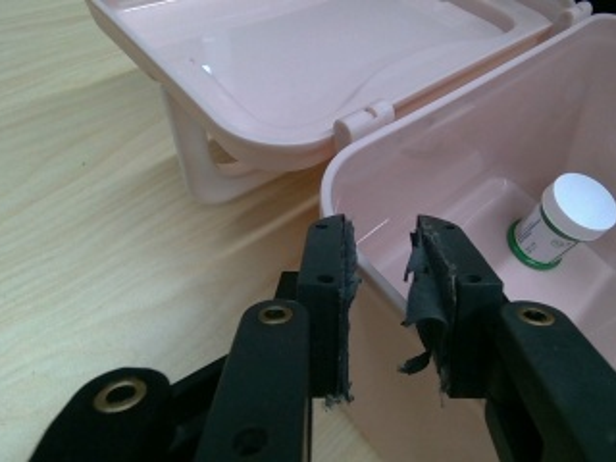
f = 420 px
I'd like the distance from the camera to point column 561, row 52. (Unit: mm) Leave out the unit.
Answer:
191
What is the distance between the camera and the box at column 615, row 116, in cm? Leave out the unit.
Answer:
22.2
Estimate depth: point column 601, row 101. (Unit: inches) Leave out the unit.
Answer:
8.8
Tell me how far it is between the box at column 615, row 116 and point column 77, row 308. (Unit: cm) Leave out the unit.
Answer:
30.7
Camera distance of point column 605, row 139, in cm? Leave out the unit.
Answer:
23.1
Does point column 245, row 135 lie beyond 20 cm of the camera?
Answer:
No.
